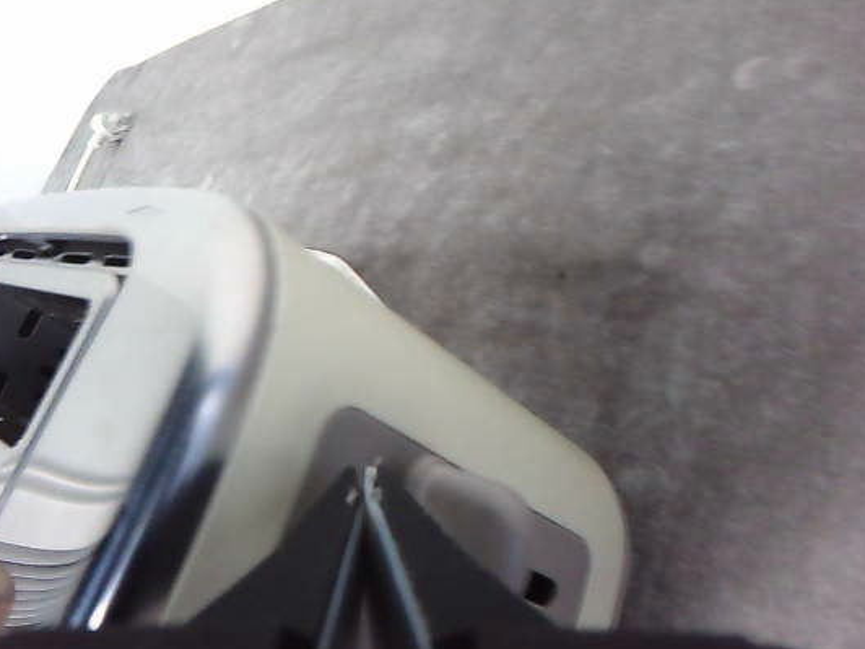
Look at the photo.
Relative to the jaws, the side-to-side position of the single point at [365, 480] is 1 mm left.
The estimated depth of the single point at [365, 480] from the camera is 124 mm.
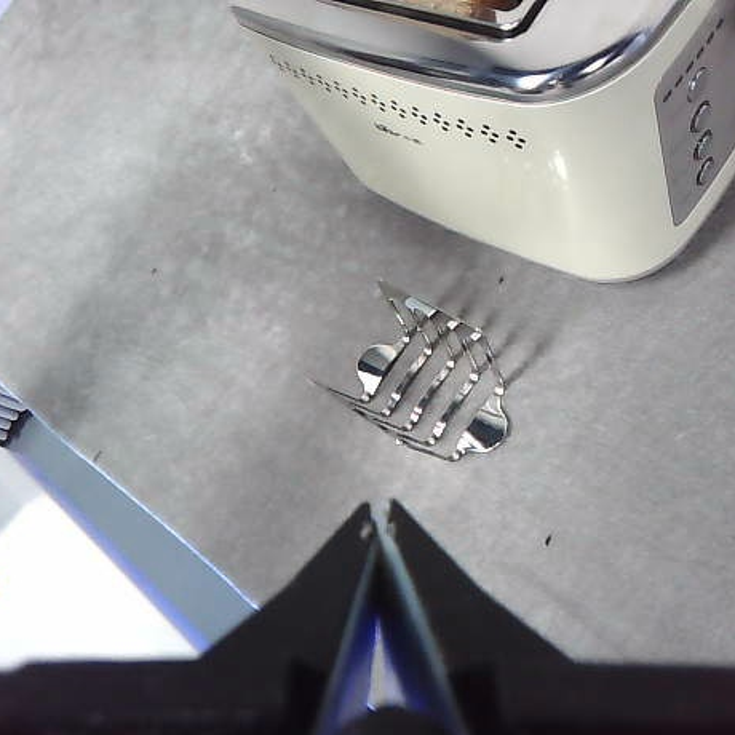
Relative to the jaws, the side-to-side position of the rack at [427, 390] is 29 mm right.
The estimated depth of the rack from the camera is 448 mm.
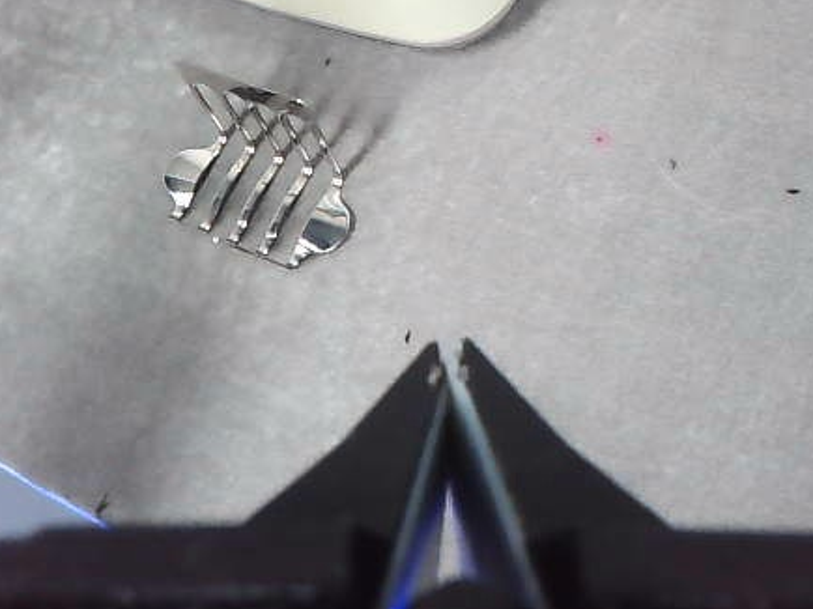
Relative to the jaws, the side-to-side position of the rack at [258, 176] is 101 mm left.
The estimated depth of the rack at [258, 176] from the camera is 443 mm.
